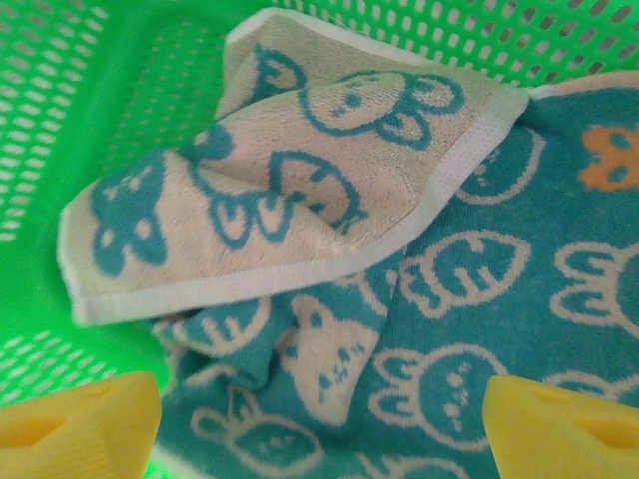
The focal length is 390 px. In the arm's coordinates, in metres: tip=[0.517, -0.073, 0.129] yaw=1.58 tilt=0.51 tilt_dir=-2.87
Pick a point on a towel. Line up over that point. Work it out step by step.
Towel: at (349, 371)
Where the gripper would land: (350, 332)
Error right in the picture: about 0.000 m
Error up in the picture: about -0.018 m
Picture right, in the arm's axes = (cos(yaw), sin(yaw)) = (cos(1.58), sin(1.58)) = (-0.009, 1.000)
Picture up, in the arm's axes = (-sin(yaw), cos(yaw)) = (-1.000, -0.009)
Move = error right * picture right + error up * picture up = 0.000 * (-0.009, 1.000) + (-0.018) * (-1.000, -0.009) = (0.018, 0.000) m
New position = tip + move = (0.517, -0.073) + (0.018, 0.000) = (0.535, -0.073) m
Length of the move = sqrt(0.018^2 + 0.000^2) = 0.018 m
Lined up before the move (within 0.02 m)? 0.018 < 0.02, so yes
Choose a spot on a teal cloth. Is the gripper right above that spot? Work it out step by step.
Teal cloth: at (517, 283)
Where the gripper would land: (350, 332)
Error right in the picture: about 0.077 m
Error up in the picture: about 0.022 m
Picture right, in the arm's axes = (cos(yaw), sin(yaw)) = (cos(1.58), sin(1.58)) = (-0.009, 1.000)
Picture up, in the arm's axes = (-sin(yaw), cos(yaw)) = (-1.000, -0.009)
Move = error right * picture right + error up * picture up = 0.077 * (-0.009, 1.000) + 0.022 * (-1.000, -0.009) = (-0.023, 0.077) m
New position = tip + move = (0.517, -0.073) + (-0.023, 0.077) = (0.494, 0.004) m
Length of the move = sqrt((-0.023)^2 + 0.077^2) = 0.080 m
Lined up (within 0.02 m)? 0.080 >= 0.02, so no
